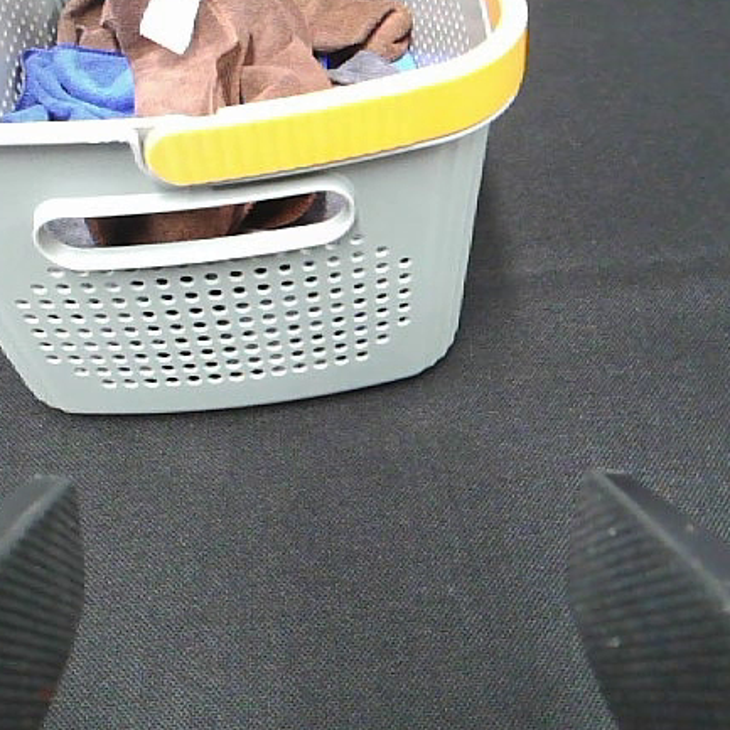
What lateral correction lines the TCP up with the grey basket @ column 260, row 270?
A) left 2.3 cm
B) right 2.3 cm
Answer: A) left 2.3 cm
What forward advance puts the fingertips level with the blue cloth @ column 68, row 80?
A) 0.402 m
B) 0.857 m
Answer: A) 0.402 m
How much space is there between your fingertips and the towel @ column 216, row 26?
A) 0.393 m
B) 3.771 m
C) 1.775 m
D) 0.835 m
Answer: A) 0.393 m
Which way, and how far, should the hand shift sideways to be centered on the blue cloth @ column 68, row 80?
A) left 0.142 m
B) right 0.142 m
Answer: A) left 0.142 m
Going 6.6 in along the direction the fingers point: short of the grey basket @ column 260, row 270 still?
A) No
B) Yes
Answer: B) Yes
